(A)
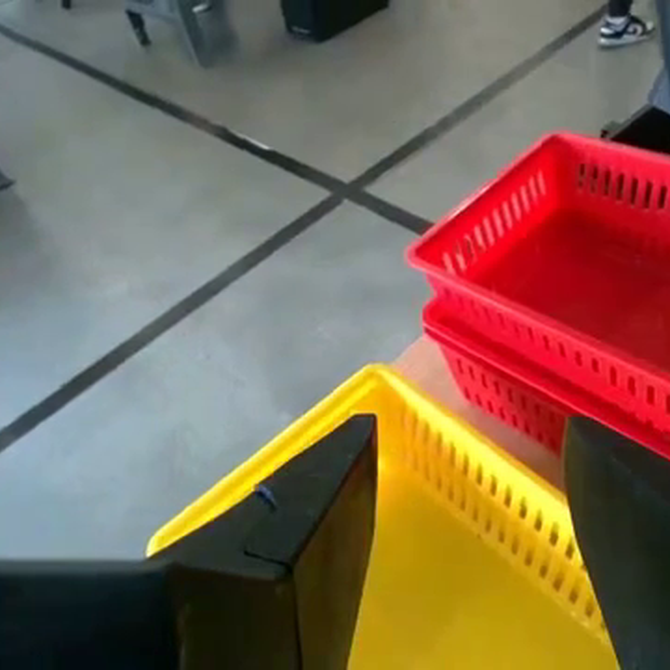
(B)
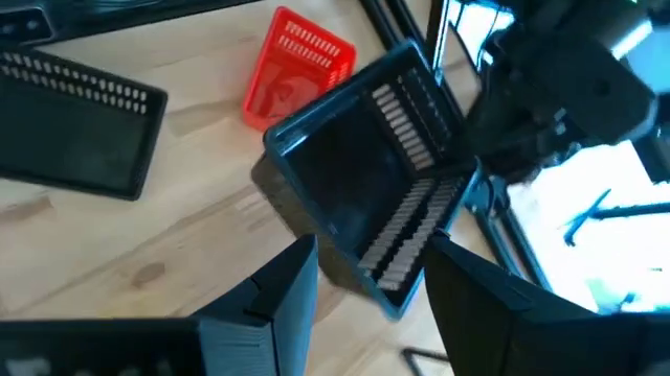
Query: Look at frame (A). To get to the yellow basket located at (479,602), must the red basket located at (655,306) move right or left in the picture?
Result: Left
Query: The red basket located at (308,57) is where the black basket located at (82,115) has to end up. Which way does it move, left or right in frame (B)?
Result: Right
